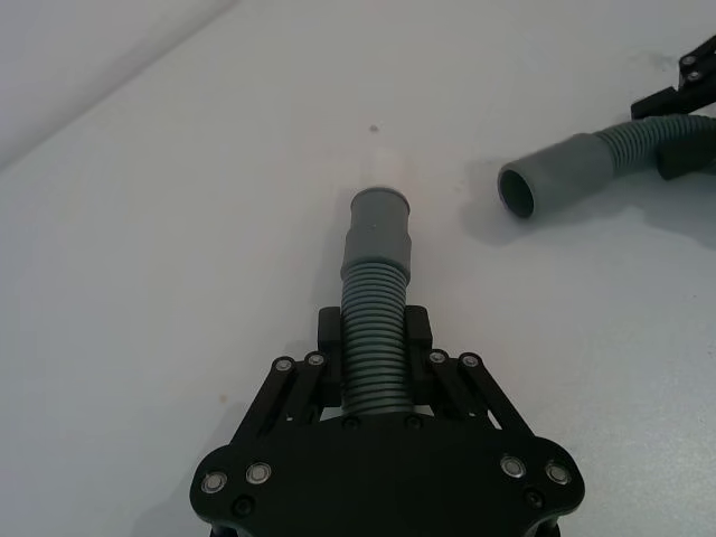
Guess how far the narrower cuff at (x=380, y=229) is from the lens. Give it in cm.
~15.8 centimetres.
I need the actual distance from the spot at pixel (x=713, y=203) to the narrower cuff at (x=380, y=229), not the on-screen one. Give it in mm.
~166 millimetres.
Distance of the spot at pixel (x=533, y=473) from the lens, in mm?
~91 millimetres.
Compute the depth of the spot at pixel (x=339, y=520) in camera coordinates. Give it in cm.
~8.1 centimetres.
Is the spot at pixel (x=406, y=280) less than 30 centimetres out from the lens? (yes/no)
Yes.
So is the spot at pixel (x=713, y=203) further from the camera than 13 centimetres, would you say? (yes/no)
Yes.
